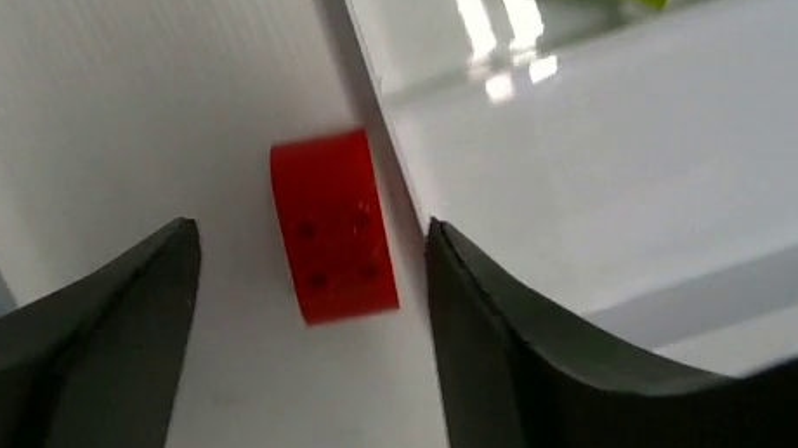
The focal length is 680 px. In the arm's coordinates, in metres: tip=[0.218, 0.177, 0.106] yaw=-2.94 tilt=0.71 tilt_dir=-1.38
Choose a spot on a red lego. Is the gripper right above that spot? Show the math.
Red lego: pixel (323, 176)
Where the gripper would land: (318, 179)
Error right in the picture ≈ 0.002 m
Error up in the picture ≈ 0.001 m
Picture right, in the arm's axes = (cos(yaw), sin(yaw)) = (cos(-2.94), sin(-2.94)) = (-0.980, -0.200)
Picture up, in the arm's axes = (-sin(yaw), cos(yaw)) = (0.200, -0.980)
Move = error right × picture right + error up × picture up = 0.002 × (-0.980, -0.200) + 0.001 × (0.200, -0.980) = (-0.002, -0.001) m
New position = tip + move = (0.218, 0.177) + (-0.002, -0.001) = (0.216, 0.176) m
Length of the move = √((-0.002)² + (-0.001)²) = 0.002 m
Lined up (within 0.02 m)? 0.002 < 0.02, so yes
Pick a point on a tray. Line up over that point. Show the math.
Tray: pixel (635, 165)
Where the gripper would land: (318, 179)
Error right in the picture ≈ 0.112 m
Error up in the picture ≈ -0.001 m
Picture right, in the arm's axes = (cos(yaw), sin(yaw)) = (cos(-2.94), sin(-2.94)) = (-0.980, -0.200)
Picture up, in the arm's axes = (-sin(yaw), cos(yaw)) = (0.200, -0.980)
Move = error right × picture right + error up × picture up = 0.112 × (-0.980, -0.200) + (-0.001) × (0.200, -0.980) = (-0.110, -0.021) m
New position = tip + move = (0.218, 0.177) + (-0.110, -0.021) = (0.108, 0.156) m
Length of the move = √((-0.110)² + (-0.021)²) = 0.112 m
Lined up before the move (within 0.02 m)? 0.112 ≥ 0.02, so no
